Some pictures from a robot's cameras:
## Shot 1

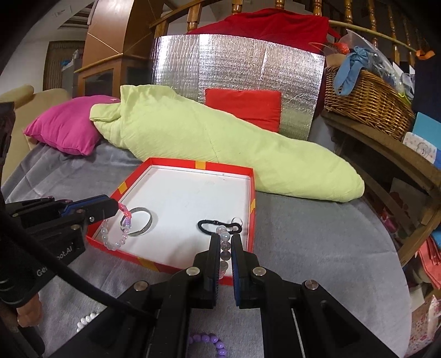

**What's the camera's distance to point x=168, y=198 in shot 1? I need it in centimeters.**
32.3 centimeters

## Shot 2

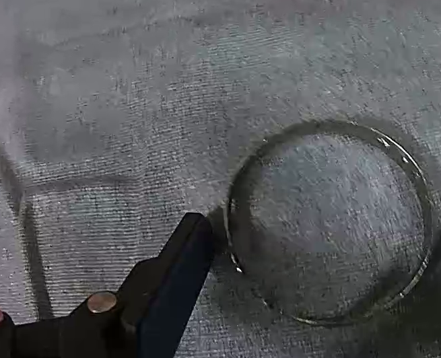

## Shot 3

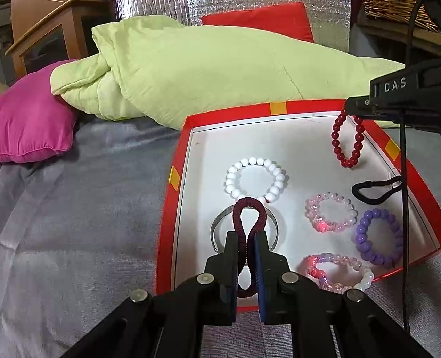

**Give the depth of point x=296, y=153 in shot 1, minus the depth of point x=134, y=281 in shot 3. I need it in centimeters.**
22.2 centimeters

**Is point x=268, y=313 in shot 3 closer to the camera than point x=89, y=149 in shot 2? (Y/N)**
Y

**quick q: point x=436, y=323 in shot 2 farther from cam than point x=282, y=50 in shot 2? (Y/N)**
N

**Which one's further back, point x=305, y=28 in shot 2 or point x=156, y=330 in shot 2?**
point x=305, y=28 in shot 2

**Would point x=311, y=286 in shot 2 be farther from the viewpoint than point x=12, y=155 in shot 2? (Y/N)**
N

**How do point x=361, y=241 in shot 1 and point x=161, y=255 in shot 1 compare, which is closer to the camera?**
point x=161, y=255 in shot 1

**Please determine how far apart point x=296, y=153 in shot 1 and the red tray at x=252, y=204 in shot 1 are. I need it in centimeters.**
20.4 centimeters

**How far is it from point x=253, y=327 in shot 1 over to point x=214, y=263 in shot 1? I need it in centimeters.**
14.4 centimeters

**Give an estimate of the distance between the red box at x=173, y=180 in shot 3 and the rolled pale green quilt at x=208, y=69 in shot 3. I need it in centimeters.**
16.8 centimeters

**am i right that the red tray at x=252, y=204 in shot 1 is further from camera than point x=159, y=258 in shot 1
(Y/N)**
Y

